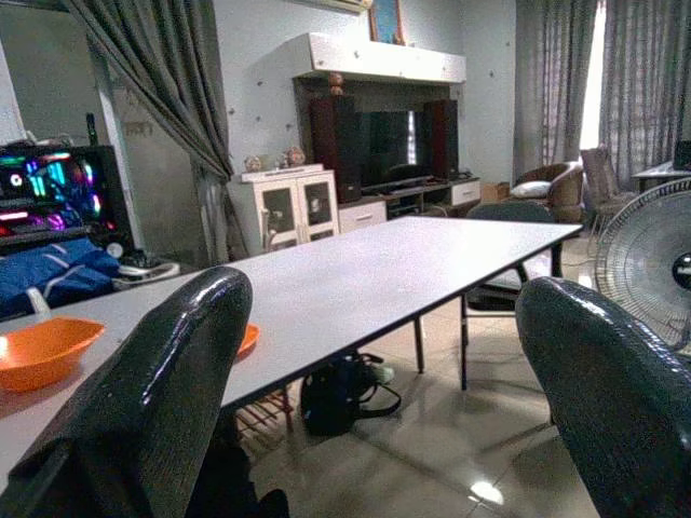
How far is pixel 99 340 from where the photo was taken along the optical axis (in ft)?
2.521

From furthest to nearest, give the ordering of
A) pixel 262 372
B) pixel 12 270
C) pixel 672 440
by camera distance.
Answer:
pixel 12 270
pixel 262 372
pixel 672 440

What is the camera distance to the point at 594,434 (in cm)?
7.9

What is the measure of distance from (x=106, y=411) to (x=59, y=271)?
1.140 meters

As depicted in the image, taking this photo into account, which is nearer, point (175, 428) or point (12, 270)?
point (175, 428)

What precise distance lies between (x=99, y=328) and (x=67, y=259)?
0.482 m

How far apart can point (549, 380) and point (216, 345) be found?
0.069m

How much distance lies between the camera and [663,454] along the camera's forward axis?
0.202 ft

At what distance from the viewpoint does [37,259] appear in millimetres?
994

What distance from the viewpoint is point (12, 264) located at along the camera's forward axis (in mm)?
963

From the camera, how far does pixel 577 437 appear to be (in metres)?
0.085

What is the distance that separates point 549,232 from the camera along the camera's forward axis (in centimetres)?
122.4

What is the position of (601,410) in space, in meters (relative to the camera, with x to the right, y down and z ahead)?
(0.043, 0.027, 0.076)

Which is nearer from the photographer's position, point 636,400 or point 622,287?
point 636,400

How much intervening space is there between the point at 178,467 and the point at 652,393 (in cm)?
7.3

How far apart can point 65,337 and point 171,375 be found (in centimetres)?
77.6

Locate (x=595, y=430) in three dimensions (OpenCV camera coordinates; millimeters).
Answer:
(43, 31, 78)

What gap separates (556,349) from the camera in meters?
0.088

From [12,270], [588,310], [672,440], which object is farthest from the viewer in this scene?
[12,270]

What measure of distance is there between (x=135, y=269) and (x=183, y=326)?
1.234 metres

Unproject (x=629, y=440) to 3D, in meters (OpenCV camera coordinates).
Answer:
(0.043, 0.029, 0.069)

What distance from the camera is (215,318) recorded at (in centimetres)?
8.5
